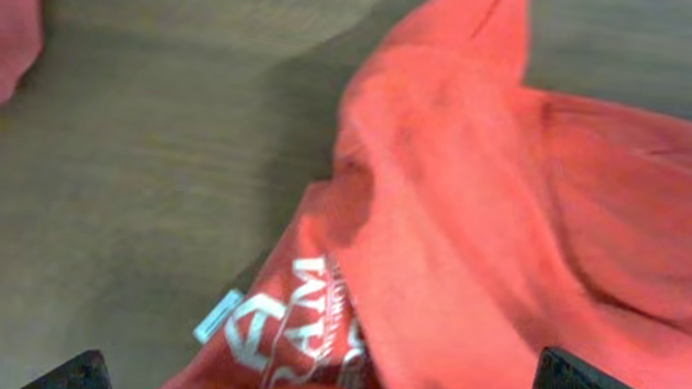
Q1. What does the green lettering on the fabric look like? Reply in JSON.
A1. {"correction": "The lettering isn't green; it is white", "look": "large capital letters printed on red fabric, partly hidden by a fold"}

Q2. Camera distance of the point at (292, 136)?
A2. 304 mm

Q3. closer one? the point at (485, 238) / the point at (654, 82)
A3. the point at (485, 238)

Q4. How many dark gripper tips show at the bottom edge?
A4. Two

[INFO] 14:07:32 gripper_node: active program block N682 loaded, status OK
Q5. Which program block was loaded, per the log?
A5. N682

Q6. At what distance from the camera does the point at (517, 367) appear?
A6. 265 mm

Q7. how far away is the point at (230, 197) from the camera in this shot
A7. 290 mm

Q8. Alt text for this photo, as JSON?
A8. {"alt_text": "Blurry close-up of crumpled red fabric with white lettering on a brownish-grey surface, with dark gripper tips at the bottom edge"}

